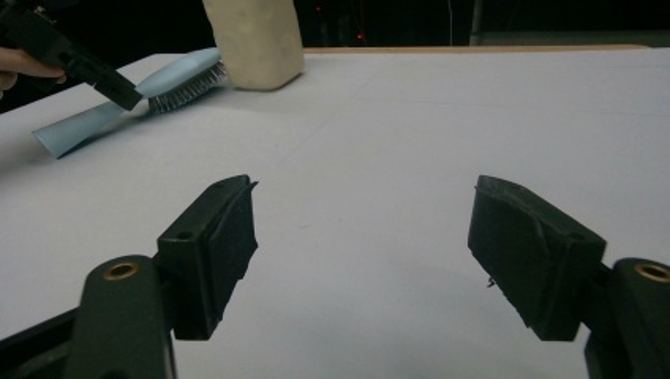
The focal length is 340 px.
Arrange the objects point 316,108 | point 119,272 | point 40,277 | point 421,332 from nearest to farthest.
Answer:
point 119,272, point 421,332, point 40,277, point 316,108

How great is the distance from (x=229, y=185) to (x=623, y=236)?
0.608 ft

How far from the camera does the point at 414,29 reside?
5.509 feet

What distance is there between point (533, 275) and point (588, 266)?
0.01 meters

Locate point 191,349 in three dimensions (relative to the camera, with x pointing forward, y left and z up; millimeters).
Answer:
(151, 63, -71)

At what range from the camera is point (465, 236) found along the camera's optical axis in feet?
0.59

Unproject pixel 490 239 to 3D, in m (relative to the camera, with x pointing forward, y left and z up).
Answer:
(0.090, -0.041, -0.013)

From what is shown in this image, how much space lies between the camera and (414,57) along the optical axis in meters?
0.44

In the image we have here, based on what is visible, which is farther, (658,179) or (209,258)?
(658,179)

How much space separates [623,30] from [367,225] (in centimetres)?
161.4

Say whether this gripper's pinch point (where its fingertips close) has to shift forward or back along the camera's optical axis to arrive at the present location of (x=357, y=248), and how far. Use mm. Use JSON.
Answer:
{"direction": "forward", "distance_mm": 73}

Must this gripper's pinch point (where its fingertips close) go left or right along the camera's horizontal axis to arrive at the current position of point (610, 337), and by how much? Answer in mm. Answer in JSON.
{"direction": "right", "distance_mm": 42}

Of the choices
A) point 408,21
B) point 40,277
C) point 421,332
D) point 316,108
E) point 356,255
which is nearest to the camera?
point 421,332

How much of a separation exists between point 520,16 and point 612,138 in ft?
4.90

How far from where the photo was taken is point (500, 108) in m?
0.29

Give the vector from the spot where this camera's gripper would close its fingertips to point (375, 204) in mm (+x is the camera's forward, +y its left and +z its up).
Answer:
(101, -16, -3)

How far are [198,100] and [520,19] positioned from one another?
1503 mm

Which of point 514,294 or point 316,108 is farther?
point 316,108

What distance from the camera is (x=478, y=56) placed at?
40.9 centimetres

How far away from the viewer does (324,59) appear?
48.8cm

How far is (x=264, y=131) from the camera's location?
322mm

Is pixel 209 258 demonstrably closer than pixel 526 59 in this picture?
Yes

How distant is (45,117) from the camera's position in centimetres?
45.9

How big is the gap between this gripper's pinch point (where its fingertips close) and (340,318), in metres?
0.07

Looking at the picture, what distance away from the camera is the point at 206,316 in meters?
0.07

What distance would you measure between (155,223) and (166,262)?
0.19m

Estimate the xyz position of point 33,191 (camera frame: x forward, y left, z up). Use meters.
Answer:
(0.293, 0.259, -0.002)
